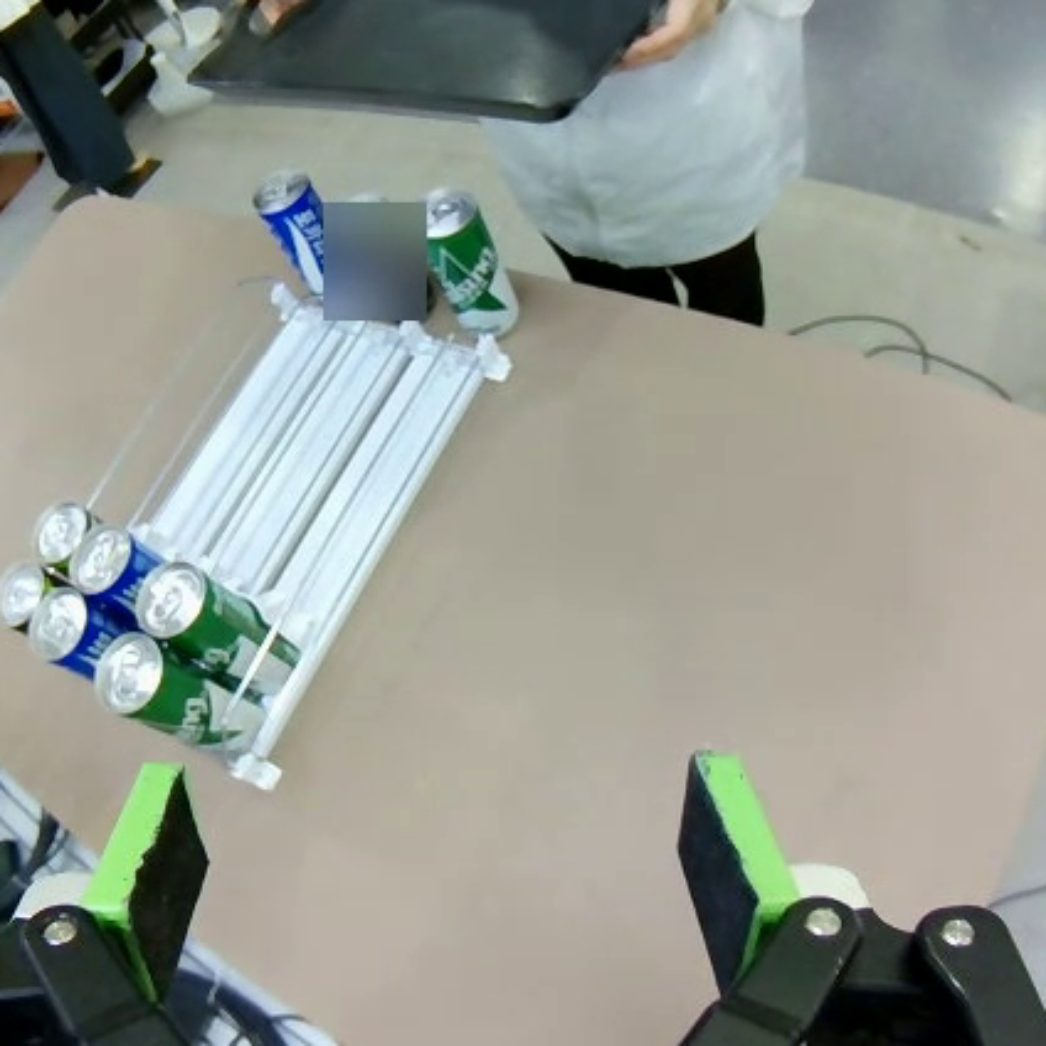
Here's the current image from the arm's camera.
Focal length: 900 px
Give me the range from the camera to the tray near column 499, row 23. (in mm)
Approx. 612 mm

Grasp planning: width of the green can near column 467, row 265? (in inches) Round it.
Approx. 2 in

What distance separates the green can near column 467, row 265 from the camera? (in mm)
Approx. 657 mm

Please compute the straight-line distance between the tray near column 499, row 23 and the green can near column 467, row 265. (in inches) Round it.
Approx. 7 in

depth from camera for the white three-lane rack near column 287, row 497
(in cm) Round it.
Approx. 72 cm

